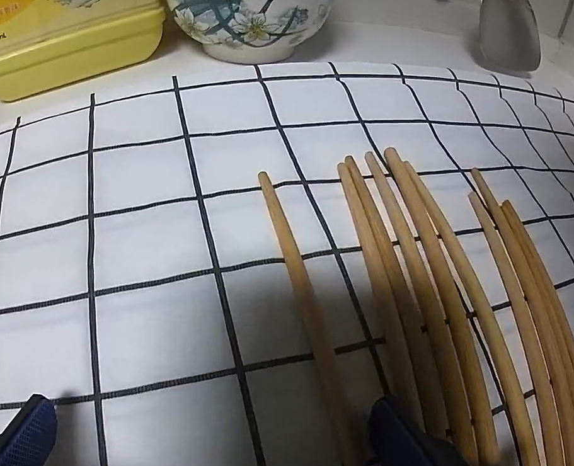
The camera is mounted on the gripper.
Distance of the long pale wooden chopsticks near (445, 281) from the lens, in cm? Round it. 15 cm
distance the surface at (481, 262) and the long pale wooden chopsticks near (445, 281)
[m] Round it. 0.03 m
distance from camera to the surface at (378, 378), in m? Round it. 0.12 m
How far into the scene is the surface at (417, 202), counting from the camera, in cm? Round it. 17 cm
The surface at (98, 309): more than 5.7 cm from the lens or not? Yes
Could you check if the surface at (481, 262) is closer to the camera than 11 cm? No
